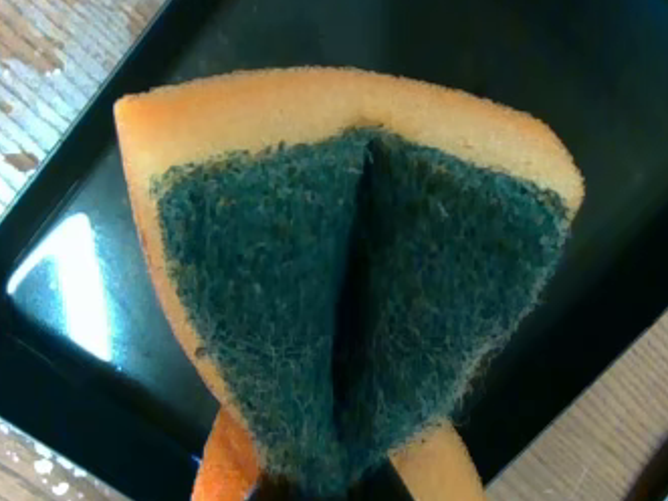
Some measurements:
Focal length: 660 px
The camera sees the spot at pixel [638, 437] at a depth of 0.289 metres.
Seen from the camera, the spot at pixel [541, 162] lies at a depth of 0.074 metres.
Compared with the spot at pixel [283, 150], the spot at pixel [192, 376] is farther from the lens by 0.190 metres.
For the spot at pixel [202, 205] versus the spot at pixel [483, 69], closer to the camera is the spot at pixel [202, 205].
